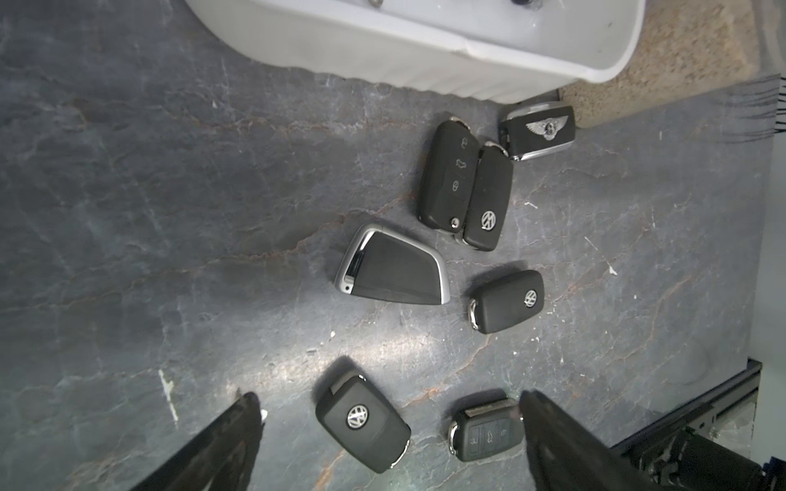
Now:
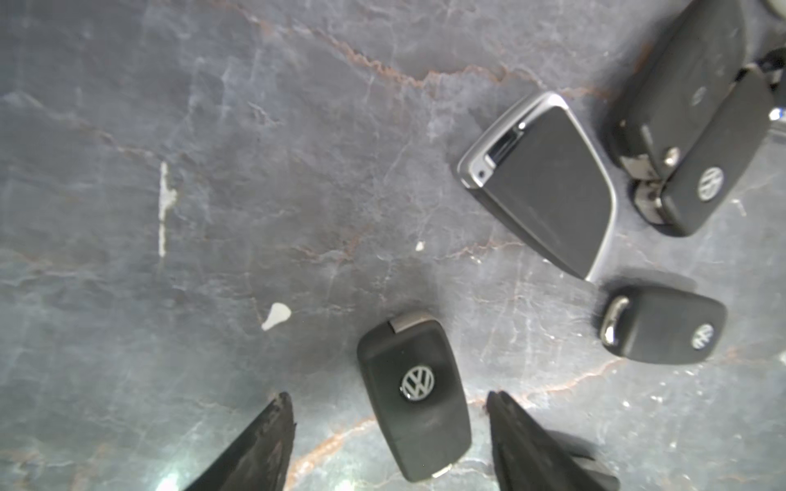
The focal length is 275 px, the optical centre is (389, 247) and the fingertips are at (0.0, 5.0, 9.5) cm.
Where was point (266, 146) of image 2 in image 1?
[216, 330]
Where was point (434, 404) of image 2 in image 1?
[372, 423]
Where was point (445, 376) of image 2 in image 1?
[371, 404]
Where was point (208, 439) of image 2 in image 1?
out of view
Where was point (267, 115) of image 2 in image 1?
[211, 314]
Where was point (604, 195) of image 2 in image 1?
[428, 259]
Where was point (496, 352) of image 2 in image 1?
[410, 367]
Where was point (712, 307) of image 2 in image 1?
[530, 278]
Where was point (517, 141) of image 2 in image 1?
[362, 257]
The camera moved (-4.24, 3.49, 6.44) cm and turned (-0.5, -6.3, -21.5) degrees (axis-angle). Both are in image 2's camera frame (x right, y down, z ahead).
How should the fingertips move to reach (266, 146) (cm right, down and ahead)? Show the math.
In image 1: (216, 330)
Lens distortion: small, but non-square pixels can throw off triangulation
Depth ≈ 8.4 cm
Right of the camera ≈ -3.7 cm
Down from the camera ≈ -2.9 cm
From the fingertips = (right, down, depth) − fingertips = (-3.7, -2.9, 8.4) − (0.0, 5.0, 9.5) = (-3.7, -7.9, -1.1) cm
Between the fingers? no
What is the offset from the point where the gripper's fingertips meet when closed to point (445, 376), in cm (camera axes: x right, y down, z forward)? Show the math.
In image 1: (371, 404)
Lens distortion: small
With the camera's turn undone = (371, 404) rotated by (0.5, 6.3, 21.5) degrees = (346, 387)
Parallax in x = 346 − 445 = -99 px
Pixels from centre = 346 − 389 = -43 px
Depth = (focal length × move right − pixels from centre × move ahead) / parallax = (275 × (-4.24) − (-43) × 6.44) / (-99) = (-1166 − (-276.92)) / (-99) = -889.08 / (-99) = 9.0 cm
Right of the camera ≈ 1.8 cm
Down from the camera ≈ 4.0 cm
From the fingertips = (right, down, depth) − fingertips = (1.8, 4.0, 9.0) − (0.0, 5.0, 9.5) = (1.8, -1.0, -0.5) cm
Between the fingers? maybe
